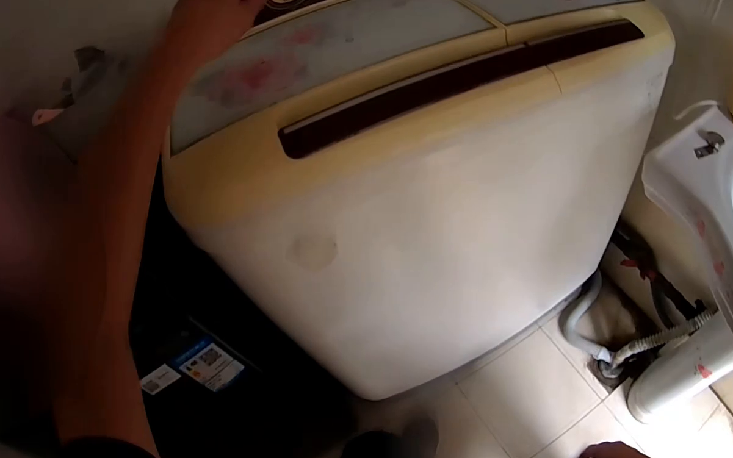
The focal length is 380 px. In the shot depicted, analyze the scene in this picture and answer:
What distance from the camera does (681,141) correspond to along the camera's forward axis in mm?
352

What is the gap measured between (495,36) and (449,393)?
0.909 metres

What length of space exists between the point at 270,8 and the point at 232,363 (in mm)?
548

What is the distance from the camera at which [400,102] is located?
1.163 feet

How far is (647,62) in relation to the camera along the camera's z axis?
39.0 cm

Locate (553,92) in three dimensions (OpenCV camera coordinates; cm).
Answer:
(20.4, -15.4, 36.0)

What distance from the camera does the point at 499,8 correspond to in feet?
1.380

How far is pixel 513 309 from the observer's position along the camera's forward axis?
28.35 inches

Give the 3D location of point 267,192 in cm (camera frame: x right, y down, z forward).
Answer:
(-9.4, -3.4, 34.7)

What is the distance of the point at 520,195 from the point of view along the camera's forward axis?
1.483 ft

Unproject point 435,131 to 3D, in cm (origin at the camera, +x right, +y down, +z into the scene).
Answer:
(6.7, -9.7, 36.0)

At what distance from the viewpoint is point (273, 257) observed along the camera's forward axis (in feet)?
1.299

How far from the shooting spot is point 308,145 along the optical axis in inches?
13.55

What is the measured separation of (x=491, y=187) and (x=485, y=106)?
0.105 m

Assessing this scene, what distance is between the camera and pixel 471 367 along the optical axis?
983 mm

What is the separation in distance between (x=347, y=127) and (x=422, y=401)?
0.875m

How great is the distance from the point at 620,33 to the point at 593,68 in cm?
11.1

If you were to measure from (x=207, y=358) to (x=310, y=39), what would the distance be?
0.431 meters
